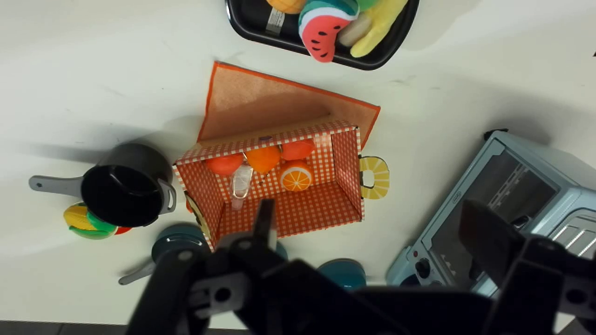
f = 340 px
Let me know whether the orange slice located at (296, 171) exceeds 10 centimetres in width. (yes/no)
No.
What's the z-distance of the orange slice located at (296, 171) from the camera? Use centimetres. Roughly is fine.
The camera is 56 centimetres from the orange slice located at (296, 171).
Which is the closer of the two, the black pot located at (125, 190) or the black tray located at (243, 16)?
Pretty sure it's the black tray.
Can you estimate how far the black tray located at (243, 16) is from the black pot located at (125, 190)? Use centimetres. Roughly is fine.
My estimate is 35 centimetres.
